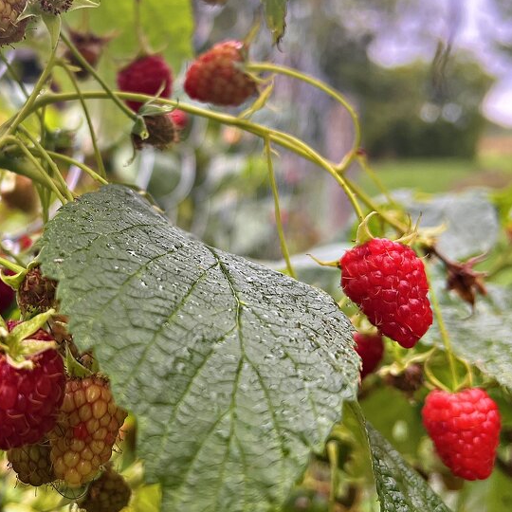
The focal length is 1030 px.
(1) What is the distance between the camera and the green leaf at [201, 364]? Measure in centimetres. Roughly is fine.
Solution: about 17 cm
(2) 29 cm — is the ripe red raspberry at [4, 393] closer than that to the camera?
Solution: yep
(3) i need the depth for the point at [98, 319]
Measure in centimetres. Roughly is fine.
Solution: about 17 cm
(4) Depth reading at the point at [149, 325]? Measure in centimetres. Roughly is fine.
Solution: about 17 cm
(5) How far into the scene is the point at [194, 323], counting from the camera? Measure in centimetres. Roughly is fine.
Solution: about 18 cm
(6) Checking: how far is the point at [28, 421] from my camera right now? Measure in centimetres. Roughly is fine.
Solution: about 18 cm
(7) Give me the direct distance from the green leaf at [201, 364] to the ripe red raspberry at [4, 393]. Measure in centimetres. Roughly is fine.
Solution: about 3 cm
